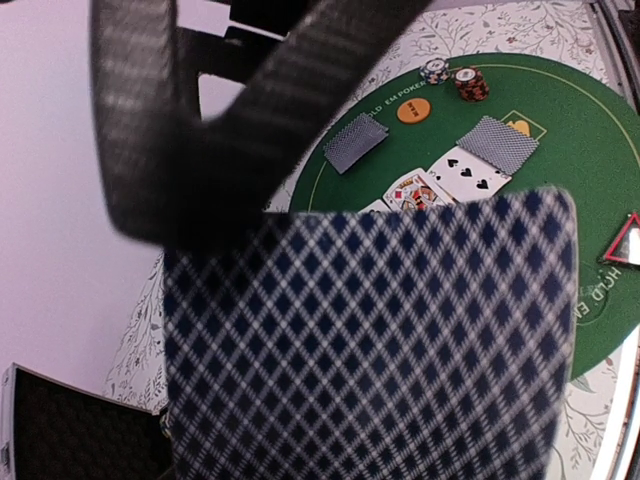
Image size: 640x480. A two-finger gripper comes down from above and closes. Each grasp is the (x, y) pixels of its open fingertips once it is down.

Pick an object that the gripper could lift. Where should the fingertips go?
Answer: [[417, 81], [456, 69]]

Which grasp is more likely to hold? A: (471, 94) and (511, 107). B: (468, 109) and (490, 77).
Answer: B

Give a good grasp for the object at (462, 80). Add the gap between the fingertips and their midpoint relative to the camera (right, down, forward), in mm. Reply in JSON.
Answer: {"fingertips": [[448, 99], [498, 88]], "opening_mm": 70, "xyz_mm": [208, -189, 395]}

